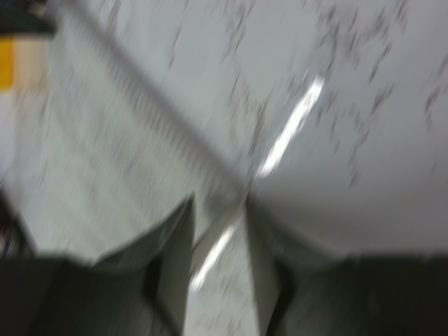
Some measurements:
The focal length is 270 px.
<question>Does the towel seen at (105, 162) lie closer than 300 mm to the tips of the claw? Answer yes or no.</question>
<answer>yes</answer>
